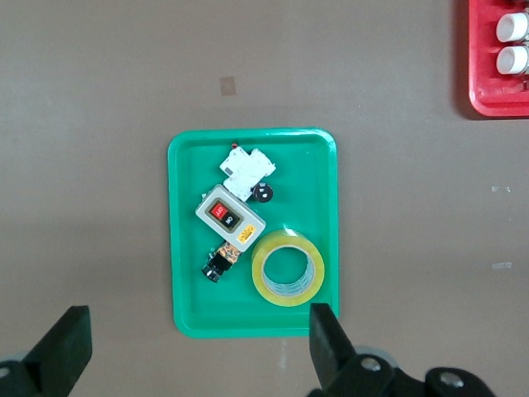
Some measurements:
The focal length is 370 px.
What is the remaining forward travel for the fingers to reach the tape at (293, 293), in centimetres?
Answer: 40.0 centimetres forward.
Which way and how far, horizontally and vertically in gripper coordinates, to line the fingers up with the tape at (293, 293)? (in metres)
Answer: You'd move 0.116 metres to the right and 0.165 metres down.
